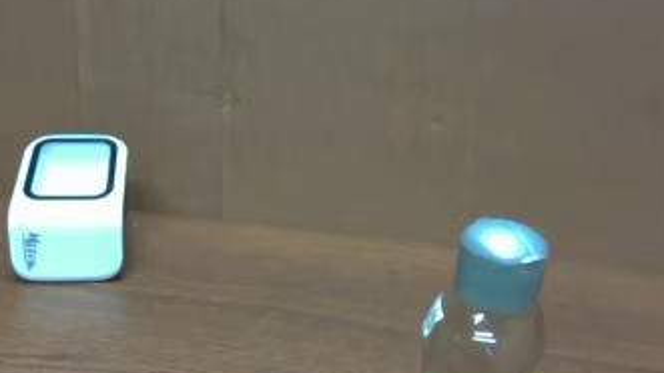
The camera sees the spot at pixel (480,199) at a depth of 601 millimeters.
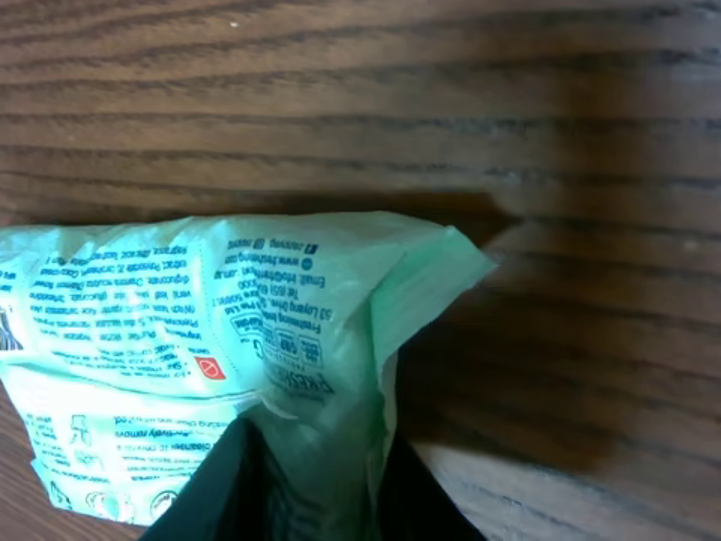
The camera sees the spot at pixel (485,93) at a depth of 80 millimeters.
